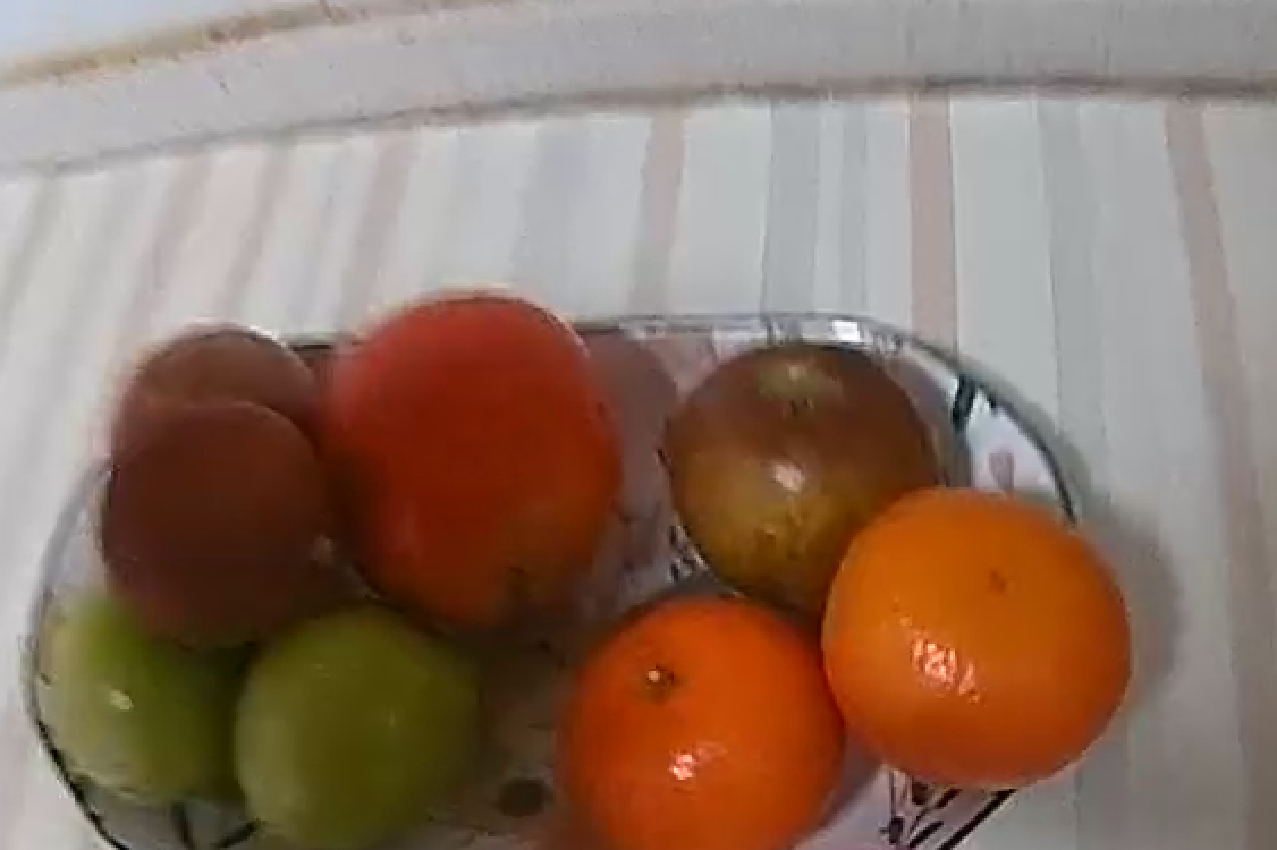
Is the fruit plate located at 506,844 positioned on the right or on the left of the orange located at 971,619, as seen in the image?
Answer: left
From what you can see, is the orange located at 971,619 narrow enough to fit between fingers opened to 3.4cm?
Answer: no
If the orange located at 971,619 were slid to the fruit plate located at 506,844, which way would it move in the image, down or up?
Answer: down
